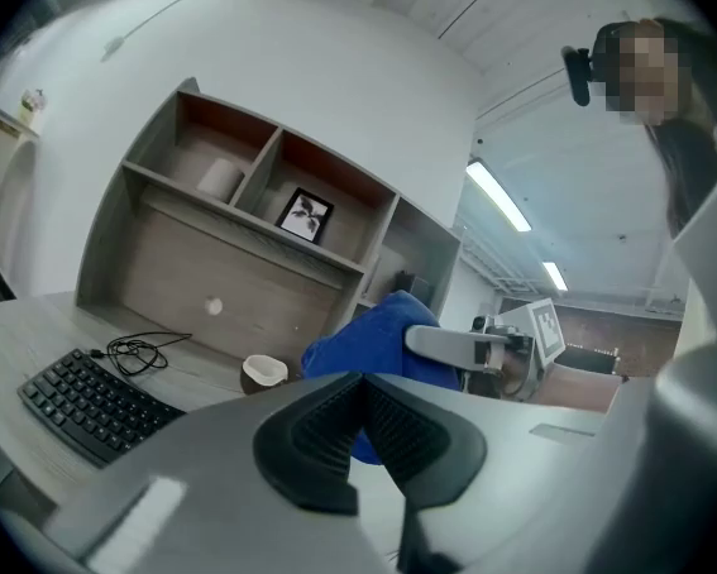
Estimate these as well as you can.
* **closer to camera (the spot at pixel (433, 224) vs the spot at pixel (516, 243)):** The spot at pixel (433, 224)
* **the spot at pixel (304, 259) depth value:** 48.2 centimeters
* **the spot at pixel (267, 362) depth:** 38.9 centimeters
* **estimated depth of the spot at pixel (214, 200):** 29.2 centimeters
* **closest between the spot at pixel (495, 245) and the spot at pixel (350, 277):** The spot at pixel (350, 277)
